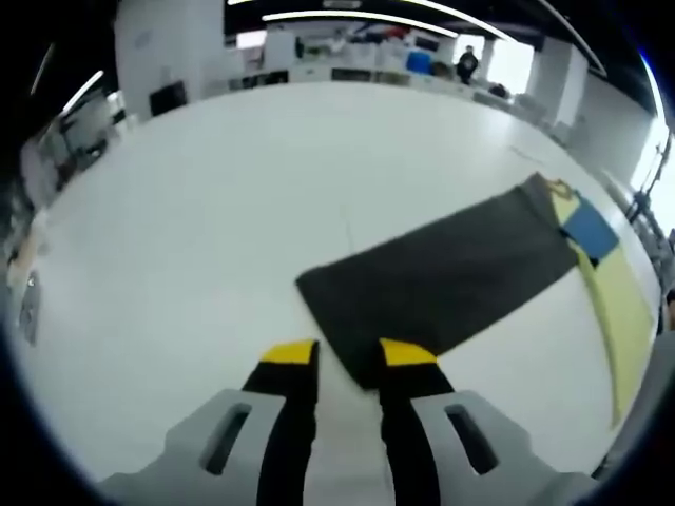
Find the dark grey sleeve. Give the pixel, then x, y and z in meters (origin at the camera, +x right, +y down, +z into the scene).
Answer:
(443, 279), at (0.072, 0.023, 0.151)

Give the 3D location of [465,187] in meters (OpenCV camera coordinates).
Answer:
(0.146, -0.073, 0.237)

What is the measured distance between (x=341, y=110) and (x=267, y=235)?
1.197 ft

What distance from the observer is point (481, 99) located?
6.166 ft

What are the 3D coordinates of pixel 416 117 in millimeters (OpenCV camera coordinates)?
(155, -284, 414)

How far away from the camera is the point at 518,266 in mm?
161

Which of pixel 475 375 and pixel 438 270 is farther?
pixel 438 270

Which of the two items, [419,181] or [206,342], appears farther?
[419,181]

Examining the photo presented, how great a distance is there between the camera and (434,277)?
0.152 m

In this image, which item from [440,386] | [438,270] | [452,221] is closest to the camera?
[440,386]

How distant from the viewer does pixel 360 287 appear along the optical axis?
146 millimetres

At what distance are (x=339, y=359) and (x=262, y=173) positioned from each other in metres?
0.210

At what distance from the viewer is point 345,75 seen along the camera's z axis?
232.6 centimetres

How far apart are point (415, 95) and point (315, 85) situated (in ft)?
1.121

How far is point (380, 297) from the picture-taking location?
141 mm

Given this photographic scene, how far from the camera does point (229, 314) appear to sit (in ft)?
0.422

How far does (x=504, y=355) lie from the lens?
0.369 feet

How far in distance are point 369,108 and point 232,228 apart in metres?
0.420
